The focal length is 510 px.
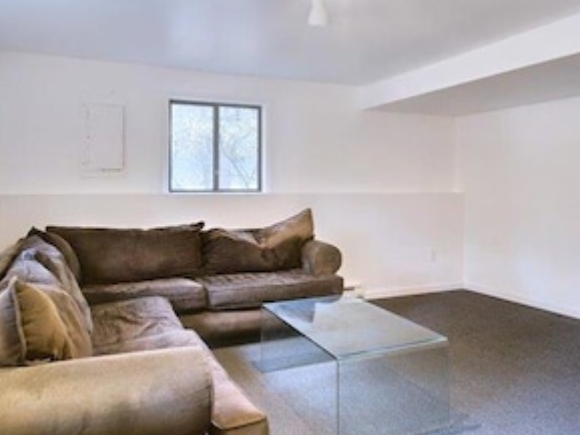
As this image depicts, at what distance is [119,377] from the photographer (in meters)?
1.59

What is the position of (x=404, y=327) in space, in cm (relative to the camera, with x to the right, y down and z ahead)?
(68, 64, 296)

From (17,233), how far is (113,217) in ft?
2.31

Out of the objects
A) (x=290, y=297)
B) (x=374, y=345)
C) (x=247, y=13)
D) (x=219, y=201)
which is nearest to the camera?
(x=374, y=345)

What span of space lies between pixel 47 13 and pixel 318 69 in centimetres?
220

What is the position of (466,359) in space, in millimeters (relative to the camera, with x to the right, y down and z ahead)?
(1223, 966, 3443)

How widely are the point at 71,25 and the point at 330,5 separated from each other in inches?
69.8

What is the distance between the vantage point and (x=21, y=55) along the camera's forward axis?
14.1 ft

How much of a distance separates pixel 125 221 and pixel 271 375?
2042 millimetres

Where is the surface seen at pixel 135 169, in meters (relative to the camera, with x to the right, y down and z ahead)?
(-1.33, -0.44, 4.66)

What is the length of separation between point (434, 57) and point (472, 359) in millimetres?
2348

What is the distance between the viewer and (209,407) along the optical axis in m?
1.64

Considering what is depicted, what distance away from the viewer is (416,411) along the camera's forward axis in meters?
2.71

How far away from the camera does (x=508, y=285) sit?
5.17m

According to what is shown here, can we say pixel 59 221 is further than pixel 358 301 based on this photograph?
Yes

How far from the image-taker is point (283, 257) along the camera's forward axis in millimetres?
4475

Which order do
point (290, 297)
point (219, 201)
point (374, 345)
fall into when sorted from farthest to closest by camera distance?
1. point (219, 201)
2. point (290, 297)
3. point (374, 345)

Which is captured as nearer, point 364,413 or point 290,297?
point 364,413

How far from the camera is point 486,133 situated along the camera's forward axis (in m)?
5.39

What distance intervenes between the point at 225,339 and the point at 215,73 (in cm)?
244

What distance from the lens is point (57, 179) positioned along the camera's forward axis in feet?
14.6

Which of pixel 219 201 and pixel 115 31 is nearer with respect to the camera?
pixel 115 31

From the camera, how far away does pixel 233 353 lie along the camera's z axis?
147 inches
